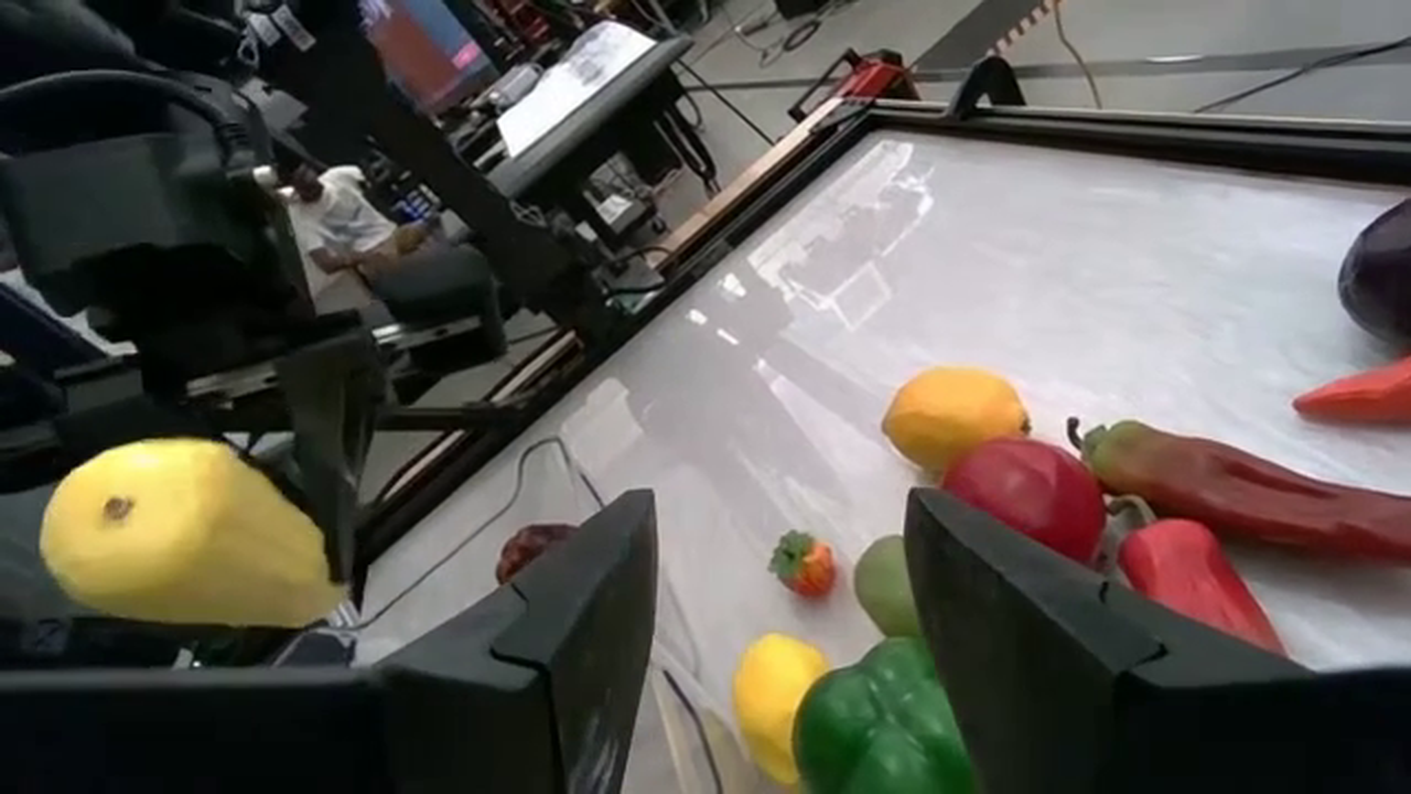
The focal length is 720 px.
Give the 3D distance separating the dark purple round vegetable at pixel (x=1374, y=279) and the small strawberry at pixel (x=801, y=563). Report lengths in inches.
10.9 in

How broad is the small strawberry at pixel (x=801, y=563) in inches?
1.4 in

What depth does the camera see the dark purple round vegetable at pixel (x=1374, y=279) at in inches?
11.4 in

